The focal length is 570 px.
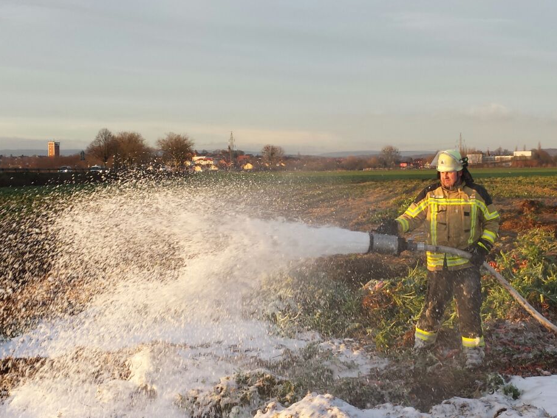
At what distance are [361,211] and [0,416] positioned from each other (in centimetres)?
1771

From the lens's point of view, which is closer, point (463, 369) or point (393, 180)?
point (463, 369)

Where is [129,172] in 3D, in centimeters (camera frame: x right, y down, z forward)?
(-1279, -318, 5139)

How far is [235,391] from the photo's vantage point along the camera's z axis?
224 inches

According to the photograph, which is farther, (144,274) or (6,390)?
(144,274)

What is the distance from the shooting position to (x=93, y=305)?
32.7 feet

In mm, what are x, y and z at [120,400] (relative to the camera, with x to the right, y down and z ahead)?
(-1521, 1864, 5840)

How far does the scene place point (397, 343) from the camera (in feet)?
24.4

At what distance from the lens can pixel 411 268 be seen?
9.84 metres

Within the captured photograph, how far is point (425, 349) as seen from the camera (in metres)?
7.08

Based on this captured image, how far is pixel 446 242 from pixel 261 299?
351cm

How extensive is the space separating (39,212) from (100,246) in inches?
504

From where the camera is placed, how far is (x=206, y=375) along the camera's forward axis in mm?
6500

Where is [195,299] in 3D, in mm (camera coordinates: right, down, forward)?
(-1294, 1449, 9363)

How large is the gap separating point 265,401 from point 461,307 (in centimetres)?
281

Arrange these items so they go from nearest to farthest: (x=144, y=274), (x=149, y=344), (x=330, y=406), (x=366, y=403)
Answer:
(x=330, y=406) → (x=366, y=403) → (x=149, y=344) → (x=144, y=274)

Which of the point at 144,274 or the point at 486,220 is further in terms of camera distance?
the point at 144,274

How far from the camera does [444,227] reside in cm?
687

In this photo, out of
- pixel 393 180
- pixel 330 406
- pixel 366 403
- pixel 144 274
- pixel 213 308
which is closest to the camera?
pixel 330 406

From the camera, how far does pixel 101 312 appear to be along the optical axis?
9553mm

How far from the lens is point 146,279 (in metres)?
11.0

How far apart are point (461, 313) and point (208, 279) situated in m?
4.51

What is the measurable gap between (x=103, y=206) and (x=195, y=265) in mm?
8072
